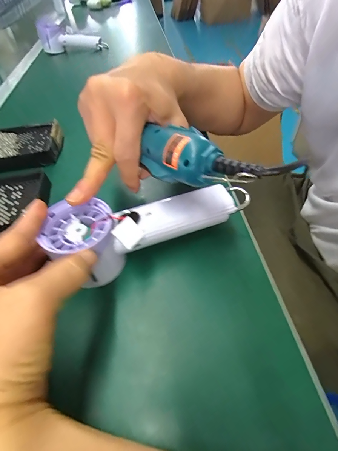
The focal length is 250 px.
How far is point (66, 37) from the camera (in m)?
0.69
